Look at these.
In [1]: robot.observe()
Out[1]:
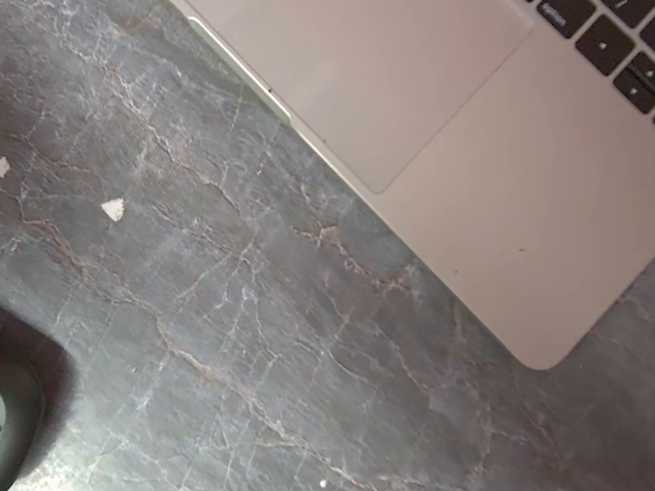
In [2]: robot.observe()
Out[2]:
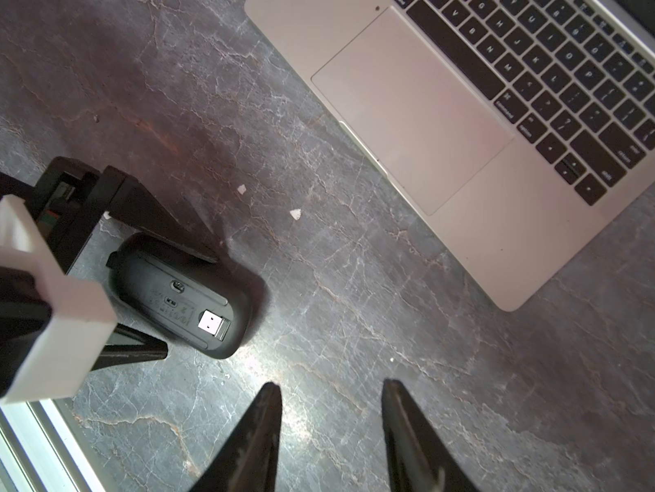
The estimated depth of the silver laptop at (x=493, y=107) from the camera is 20.4 cm.
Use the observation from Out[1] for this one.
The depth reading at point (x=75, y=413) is 19.6 cm.
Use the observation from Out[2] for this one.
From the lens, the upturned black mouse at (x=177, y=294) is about 19.6 cm away.
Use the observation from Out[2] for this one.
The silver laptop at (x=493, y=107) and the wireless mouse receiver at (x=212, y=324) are 25.3 cm apart.
